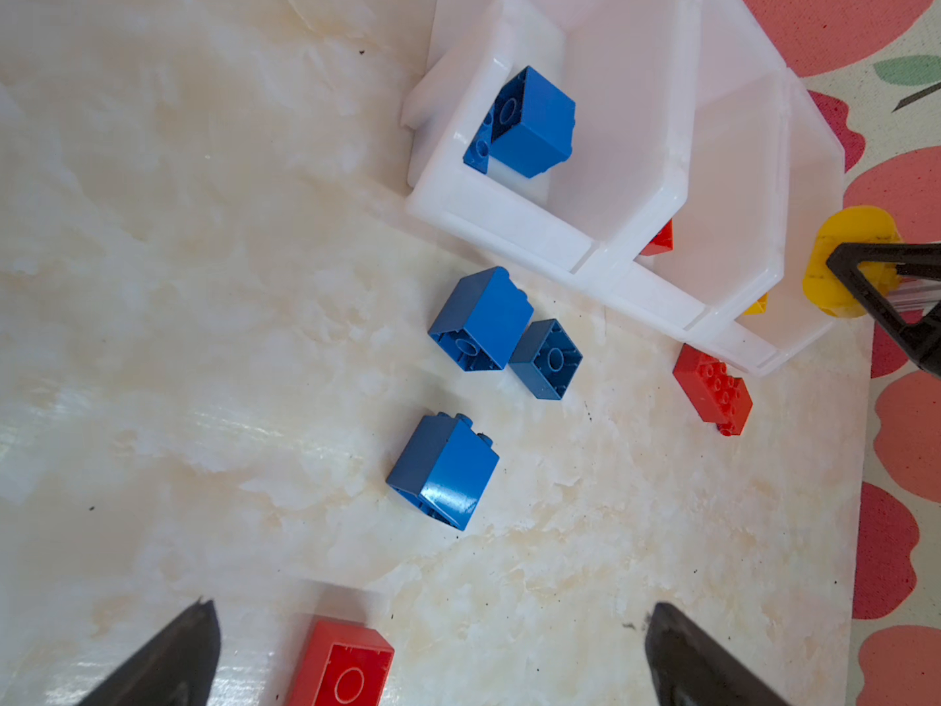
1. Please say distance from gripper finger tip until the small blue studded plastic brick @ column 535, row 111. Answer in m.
0.230
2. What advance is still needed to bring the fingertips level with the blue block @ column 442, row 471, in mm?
96
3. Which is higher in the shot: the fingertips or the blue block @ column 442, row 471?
the blue block @ column 442, row 471
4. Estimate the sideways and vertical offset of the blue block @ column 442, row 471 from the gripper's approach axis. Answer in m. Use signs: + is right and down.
(0.004, 0.038)
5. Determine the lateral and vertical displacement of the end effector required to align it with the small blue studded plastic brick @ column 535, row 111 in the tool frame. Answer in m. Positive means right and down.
(0.053, -0.098)
